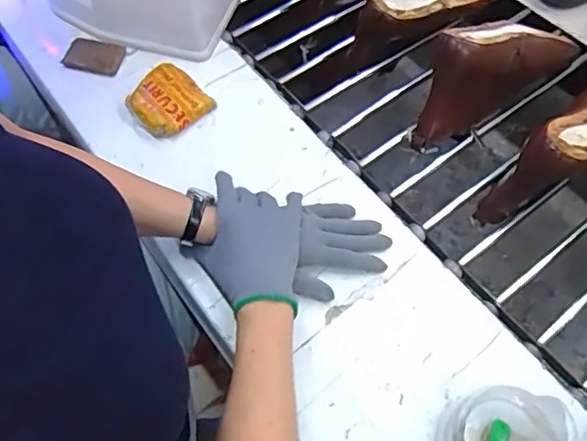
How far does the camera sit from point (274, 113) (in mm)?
700

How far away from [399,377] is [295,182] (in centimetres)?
25.8

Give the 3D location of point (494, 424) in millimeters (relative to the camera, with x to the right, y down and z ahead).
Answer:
(171, 173, 475)

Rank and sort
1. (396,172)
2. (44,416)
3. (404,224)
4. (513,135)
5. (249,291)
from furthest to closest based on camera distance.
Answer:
(513,135), (396,172), (404,224), (249,291), (44,416)

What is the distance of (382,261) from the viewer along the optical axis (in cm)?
58.9

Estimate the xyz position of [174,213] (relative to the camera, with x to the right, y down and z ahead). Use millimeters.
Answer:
(-115, -7, 543)

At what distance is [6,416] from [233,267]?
0.983ft

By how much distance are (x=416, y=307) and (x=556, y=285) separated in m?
0.344

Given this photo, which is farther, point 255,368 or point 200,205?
point 200,205

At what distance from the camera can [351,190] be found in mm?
646

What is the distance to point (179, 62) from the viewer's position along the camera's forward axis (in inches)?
29.23

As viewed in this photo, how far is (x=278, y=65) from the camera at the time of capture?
2.937 ft

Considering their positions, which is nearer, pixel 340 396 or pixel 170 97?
pixel 340 396

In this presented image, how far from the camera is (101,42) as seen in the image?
2.464 feet

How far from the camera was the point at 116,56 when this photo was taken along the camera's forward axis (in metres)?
0.739

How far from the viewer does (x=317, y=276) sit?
1.881 ft

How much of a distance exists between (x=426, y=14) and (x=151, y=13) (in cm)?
36.1

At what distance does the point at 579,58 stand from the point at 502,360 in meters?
0.519

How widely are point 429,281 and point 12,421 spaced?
0.438m

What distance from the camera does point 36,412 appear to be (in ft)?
0.804

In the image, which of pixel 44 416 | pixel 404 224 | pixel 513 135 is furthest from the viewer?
pixel 513 135

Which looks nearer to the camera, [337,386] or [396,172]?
[337,386]

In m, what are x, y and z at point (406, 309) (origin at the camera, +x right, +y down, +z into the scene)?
(0.114, 0.090, 0.567)
